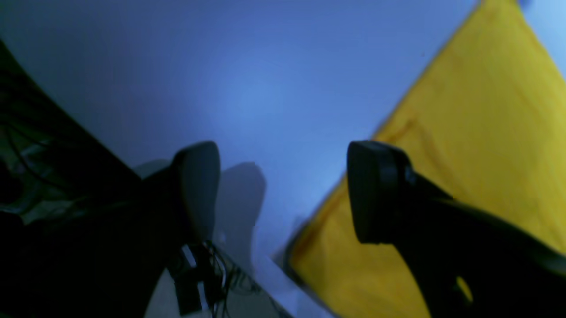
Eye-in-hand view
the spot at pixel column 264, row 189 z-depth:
0.19 meters
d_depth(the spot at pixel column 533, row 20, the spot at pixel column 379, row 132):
0.07 meters
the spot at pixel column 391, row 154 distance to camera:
0.08 meters
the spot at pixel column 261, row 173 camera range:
0.19 meters
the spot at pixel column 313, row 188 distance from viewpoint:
0.20 meters
